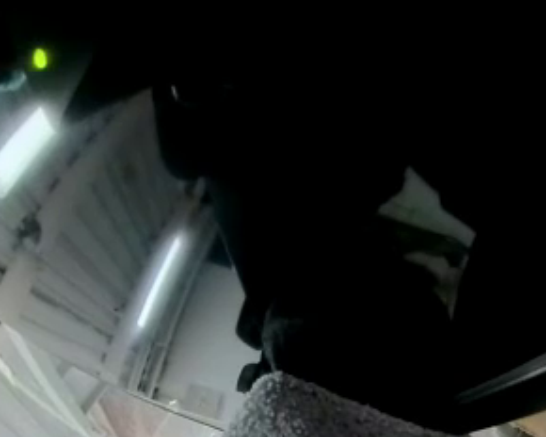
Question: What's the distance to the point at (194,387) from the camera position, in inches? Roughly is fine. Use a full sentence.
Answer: The camera is separated from the point at (194,387) by 162 inches.

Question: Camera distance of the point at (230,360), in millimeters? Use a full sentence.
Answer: Relative to the camera, the point at (230,360) sits at a depth of 4256 millimeters.

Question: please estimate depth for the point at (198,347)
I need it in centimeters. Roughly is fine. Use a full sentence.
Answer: The range from the camera to the point at (198,347) is 447 centimeters.

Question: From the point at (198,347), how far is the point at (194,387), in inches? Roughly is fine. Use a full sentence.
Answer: The distance from the point at (198,347) to the point at (194,387) is 25 inches.

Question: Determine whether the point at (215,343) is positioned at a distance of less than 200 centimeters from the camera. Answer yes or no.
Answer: No.

